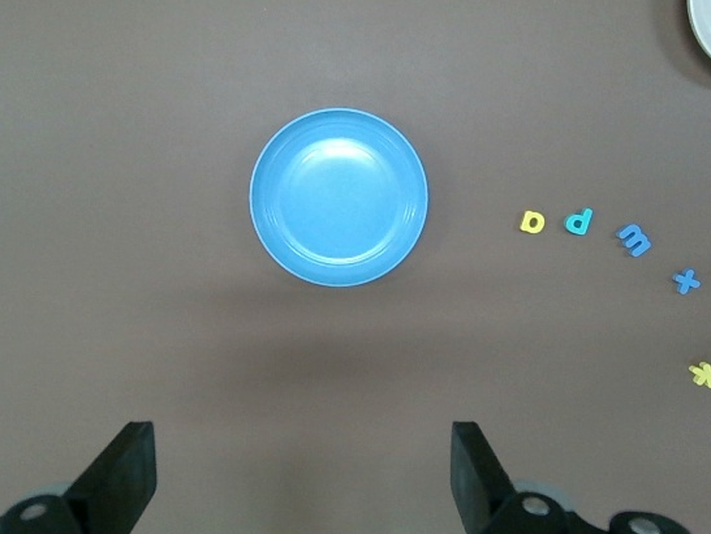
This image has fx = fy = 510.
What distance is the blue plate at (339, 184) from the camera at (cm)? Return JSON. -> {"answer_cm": 57.1}
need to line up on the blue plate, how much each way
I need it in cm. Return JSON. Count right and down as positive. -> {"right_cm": 1.3, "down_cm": -9.2}
